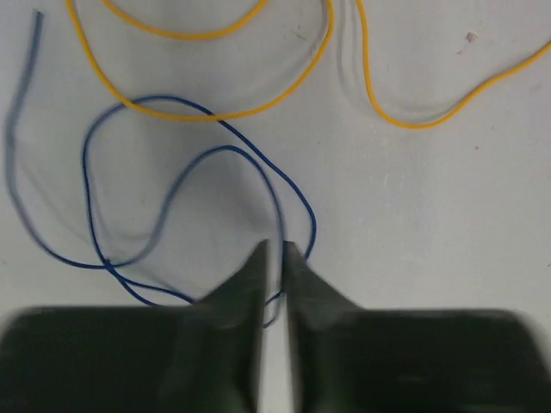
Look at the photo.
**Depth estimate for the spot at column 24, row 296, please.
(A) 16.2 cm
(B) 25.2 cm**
A

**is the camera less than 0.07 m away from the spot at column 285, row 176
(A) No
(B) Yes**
A

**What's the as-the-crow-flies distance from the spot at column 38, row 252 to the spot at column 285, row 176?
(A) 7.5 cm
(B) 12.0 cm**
B

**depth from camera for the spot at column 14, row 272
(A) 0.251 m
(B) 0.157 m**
B

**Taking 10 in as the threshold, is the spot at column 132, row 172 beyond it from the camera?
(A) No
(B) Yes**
A

